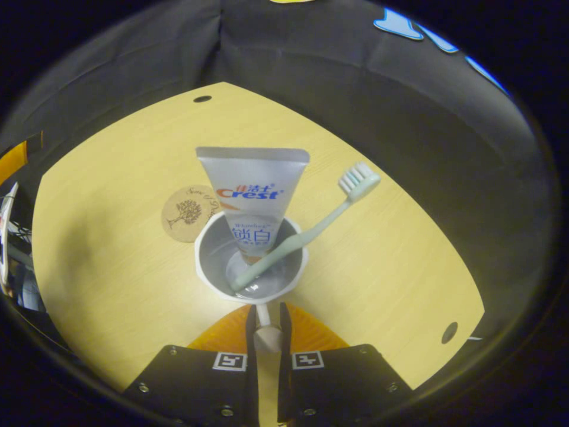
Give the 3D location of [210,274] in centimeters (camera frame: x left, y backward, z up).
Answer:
(4.5, -10.9, -4.2)

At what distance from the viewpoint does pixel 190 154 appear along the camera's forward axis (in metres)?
0.271

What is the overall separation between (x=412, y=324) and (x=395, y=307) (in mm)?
45

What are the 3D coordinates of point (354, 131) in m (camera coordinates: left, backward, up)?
(-0.159, -0.380, 0.208)

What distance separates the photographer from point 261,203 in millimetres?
73

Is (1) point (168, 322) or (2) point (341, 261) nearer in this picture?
(1) point (168, 322)

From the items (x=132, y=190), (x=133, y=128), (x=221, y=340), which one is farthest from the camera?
(x=133, y=128)

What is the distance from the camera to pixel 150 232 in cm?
18.6

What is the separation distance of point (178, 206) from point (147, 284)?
110 millimetres

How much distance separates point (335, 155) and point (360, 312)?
26.1cm

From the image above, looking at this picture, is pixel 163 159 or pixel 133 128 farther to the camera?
pixel 133 128

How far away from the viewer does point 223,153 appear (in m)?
0.058

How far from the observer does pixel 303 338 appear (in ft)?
0.267

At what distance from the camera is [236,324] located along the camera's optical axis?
94 mm

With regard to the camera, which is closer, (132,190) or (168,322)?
(168,322)

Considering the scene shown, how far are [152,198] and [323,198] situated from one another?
0.224 meters

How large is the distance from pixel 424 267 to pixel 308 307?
18.0 centimetres

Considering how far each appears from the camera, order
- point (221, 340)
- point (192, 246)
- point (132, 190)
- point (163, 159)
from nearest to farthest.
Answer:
point (221, 340)
point (192, 246)
point (132, 190)
point (163, 159)

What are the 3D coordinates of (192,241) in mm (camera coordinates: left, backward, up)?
(96, -188, -32)

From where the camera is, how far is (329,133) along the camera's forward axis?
348 mm

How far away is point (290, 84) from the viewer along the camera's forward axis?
424 millimetres

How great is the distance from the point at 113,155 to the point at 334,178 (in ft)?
1.414

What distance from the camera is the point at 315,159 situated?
0.288m
